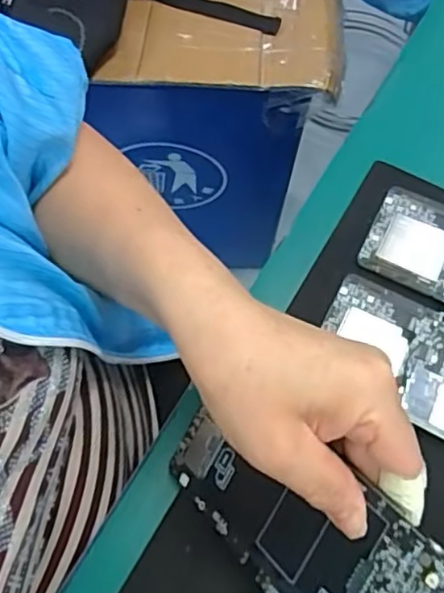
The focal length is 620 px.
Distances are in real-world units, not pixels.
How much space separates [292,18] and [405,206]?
41.4cm

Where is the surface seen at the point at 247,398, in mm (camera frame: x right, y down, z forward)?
(12, 41, 274)

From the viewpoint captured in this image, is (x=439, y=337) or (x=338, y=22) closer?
(x=439, y=337)

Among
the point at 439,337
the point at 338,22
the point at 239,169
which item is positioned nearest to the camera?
the point at 439,337

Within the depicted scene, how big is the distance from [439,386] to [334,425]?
0.430ft

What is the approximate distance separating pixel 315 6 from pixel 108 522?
64.7cm

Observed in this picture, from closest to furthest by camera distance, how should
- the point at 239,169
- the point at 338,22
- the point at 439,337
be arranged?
the point at 439,337 < the point at 338,22 < the point at 239,169

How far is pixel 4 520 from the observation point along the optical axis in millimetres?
298

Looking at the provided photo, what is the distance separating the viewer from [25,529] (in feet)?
1.020

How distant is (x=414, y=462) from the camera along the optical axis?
0.273 m

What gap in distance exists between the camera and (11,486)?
0.301m

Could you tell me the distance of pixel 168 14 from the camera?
0.734 metres

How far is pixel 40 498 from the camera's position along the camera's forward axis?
320 millimetres

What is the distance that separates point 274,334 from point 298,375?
22 millimetres

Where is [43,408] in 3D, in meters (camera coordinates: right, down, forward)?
(-0.083, 0.049, 0.313)

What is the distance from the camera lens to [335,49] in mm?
711

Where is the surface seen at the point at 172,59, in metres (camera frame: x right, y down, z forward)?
(-0.058, -0.281, 0.696)

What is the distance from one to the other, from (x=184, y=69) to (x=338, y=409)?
52.8 centimetres

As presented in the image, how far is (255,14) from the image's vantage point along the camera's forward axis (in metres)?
0.730

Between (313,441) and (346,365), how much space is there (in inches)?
1.40

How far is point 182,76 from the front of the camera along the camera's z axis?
682 mm
